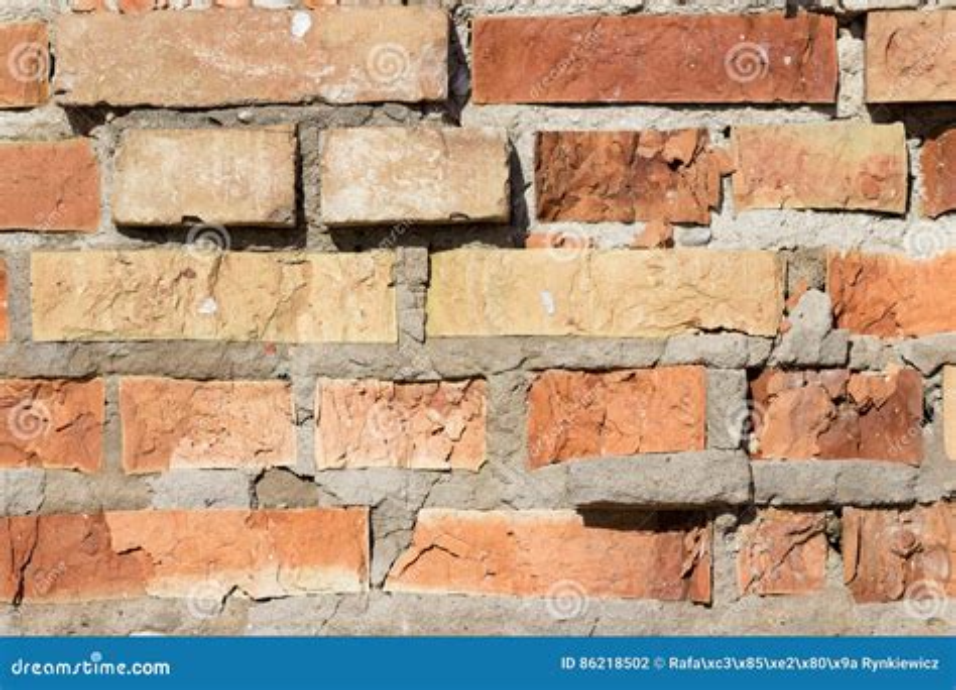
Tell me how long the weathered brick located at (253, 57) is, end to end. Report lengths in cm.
roughly 25.8 centimeters
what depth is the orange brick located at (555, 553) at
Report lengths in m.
roughly 1.217 meters
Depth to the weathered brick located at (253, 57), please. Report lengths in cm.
roughly 119.6 centimeters
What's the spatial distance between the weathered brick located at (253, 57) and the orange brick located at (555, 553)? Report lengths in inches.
roughly 15.3 inches
